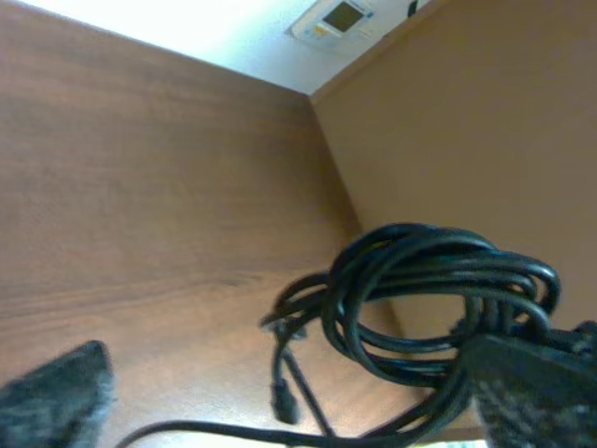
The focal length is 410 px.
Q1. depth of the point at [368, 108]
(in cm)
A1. 93.8

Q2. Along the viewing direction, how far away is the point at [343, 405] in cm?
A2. 66.7

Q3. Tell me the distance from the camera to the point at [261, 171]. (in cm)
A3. 75.7

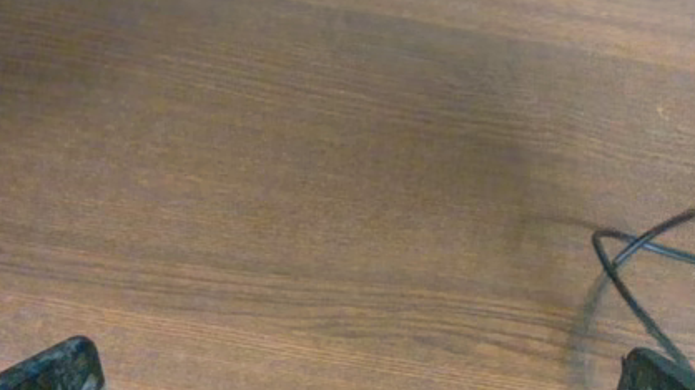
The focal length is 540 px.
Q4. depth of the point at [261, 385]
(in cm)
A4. 36.6

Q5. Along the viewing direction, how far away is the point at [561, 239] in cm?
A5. 41.0

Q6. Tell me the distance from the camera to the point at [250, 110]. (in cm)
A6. 43.6

